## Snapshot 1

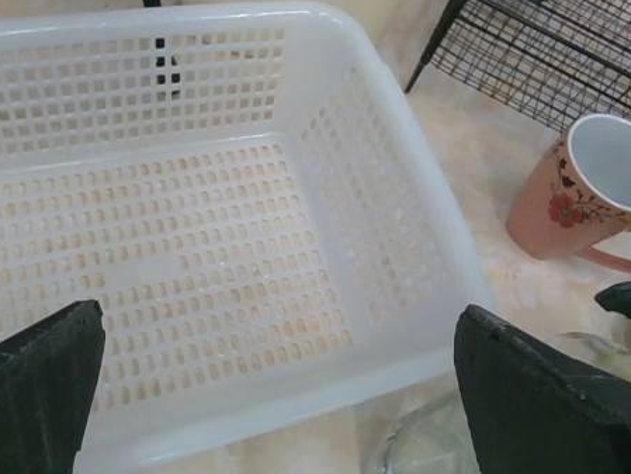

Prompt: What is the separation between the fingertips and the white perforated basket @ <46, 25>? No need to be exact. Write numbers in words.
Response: Twenty-nine centimetres

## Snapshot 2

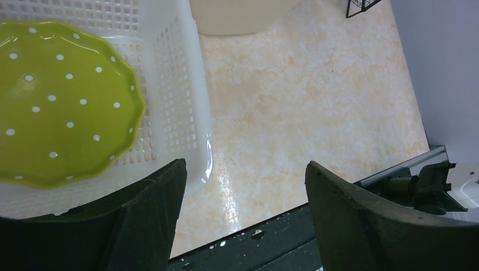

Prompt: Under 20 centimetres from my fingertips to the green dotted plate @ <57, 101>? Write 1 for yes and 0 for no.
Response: 0

